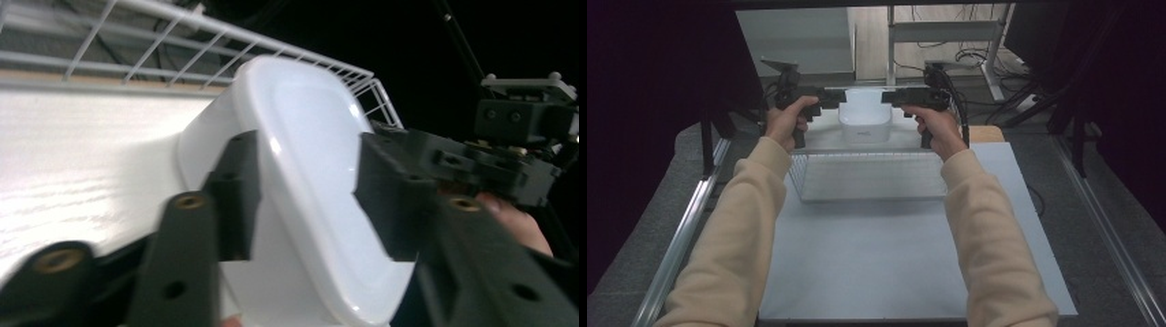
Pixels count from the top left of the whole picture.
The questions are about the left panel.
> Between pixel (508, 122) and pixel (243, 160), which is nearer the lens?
Pixel (243, 160)
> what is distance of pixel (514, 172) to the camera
Around 0.177m
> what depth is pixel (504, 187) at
Around 0.182m
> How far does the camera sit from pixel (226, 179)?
Around 0.082m
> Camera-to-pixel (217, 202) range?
Around 0.080m
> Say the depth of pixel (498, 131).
Around 0.241m
